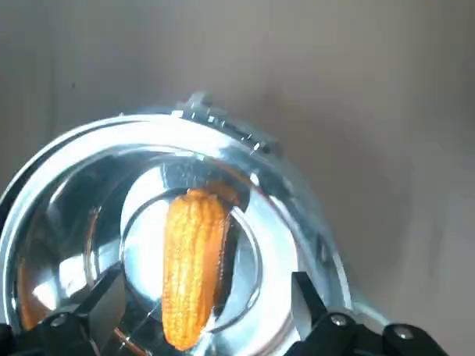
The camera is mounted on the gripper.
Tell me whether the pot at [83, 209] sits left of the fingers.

yes

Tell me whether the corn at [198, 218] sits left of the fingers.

yes

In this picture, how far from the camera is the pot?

about 260 millimeters

